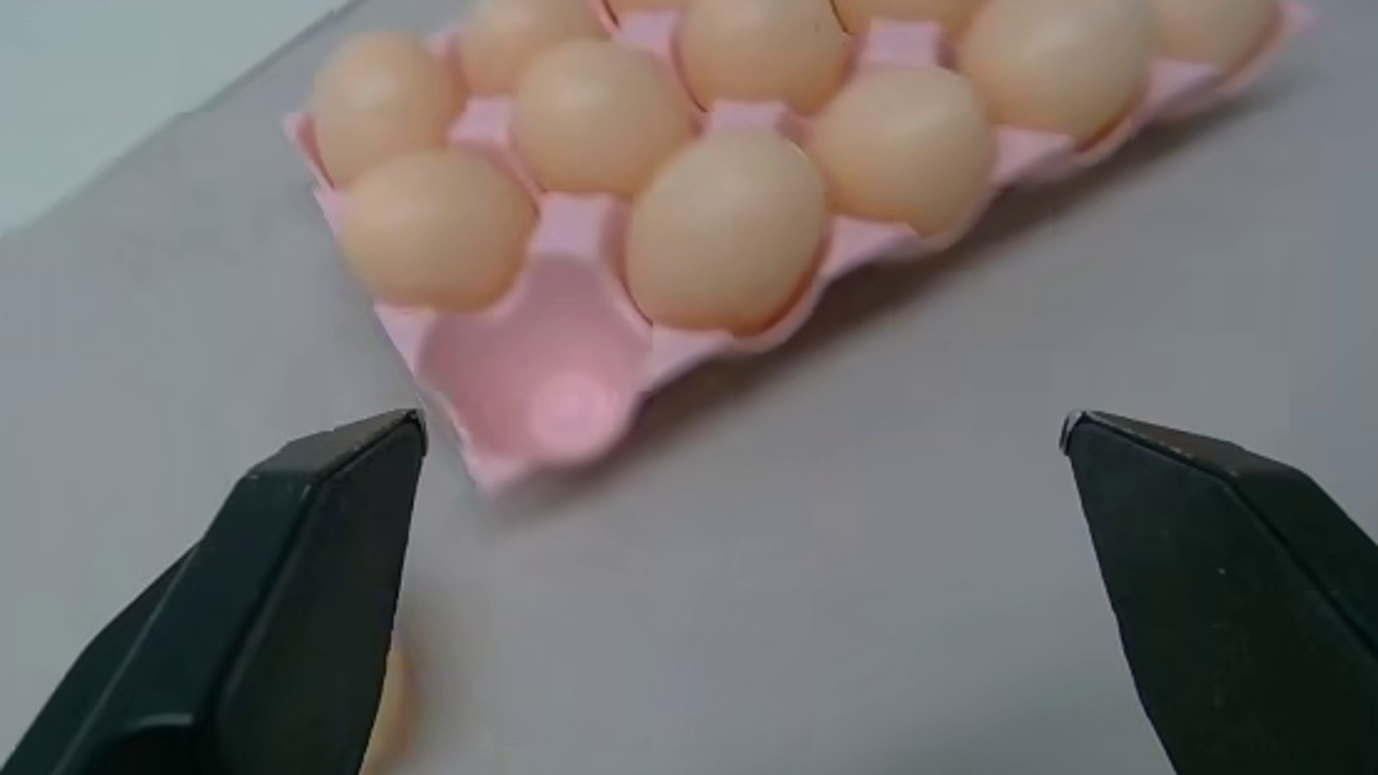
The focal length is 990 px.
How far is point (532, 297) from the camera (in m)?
0.217
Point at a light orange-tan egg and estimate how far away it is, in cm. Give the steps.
Pixel: (384, 103)
Edge pixels: (314, 127), (446, 68)
Size in the image = √((446 − 314)² + (127 − 68)²) = 145 px
True size ≈ 3.6 cm
Distance = focal length × true size ÷ size in the image = 990 × 3.6 ÷ 145 = 24.6 cm
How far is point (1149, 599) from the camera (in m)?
0.088
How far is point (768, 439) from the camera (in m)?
0.216
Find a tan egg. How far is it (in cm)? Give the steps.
Pixel: (728, 223)
Edge pixels: (726, 133), (726, 330)
Size in the image = 330 − 133 = 197 px
True size ≈ 4.2 cm
Distance = focal length × true size ÷ size in the image = 990 × 4.2 ÷ 197 = 21.1 cm
